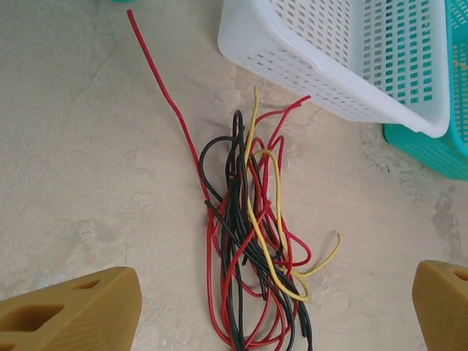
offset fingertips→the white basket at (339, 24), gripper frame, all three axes right 8.2 cm, up 3.1 cm, forward 38.6 cm
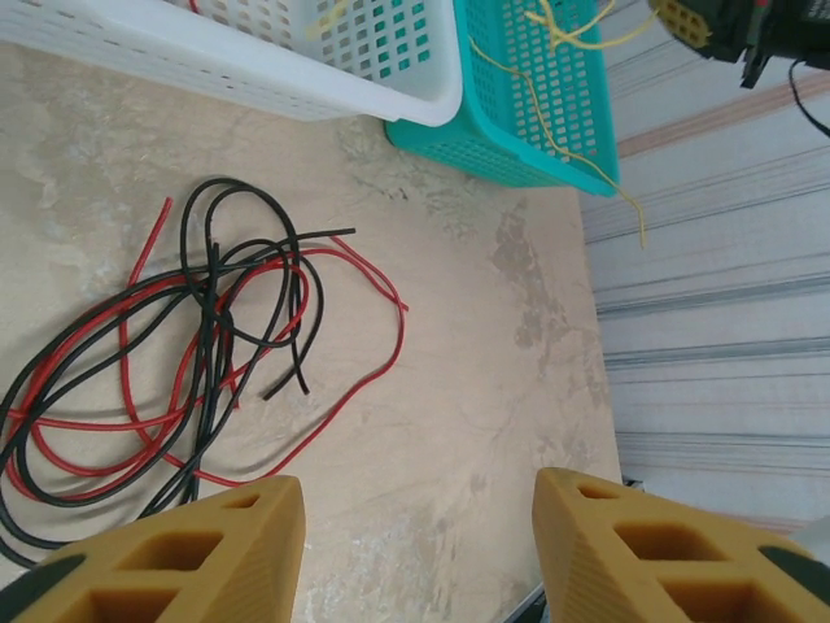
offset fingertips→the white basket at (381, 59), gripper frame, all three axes left 2.1 cm, up 7.4 cm, forward 29.2 cm
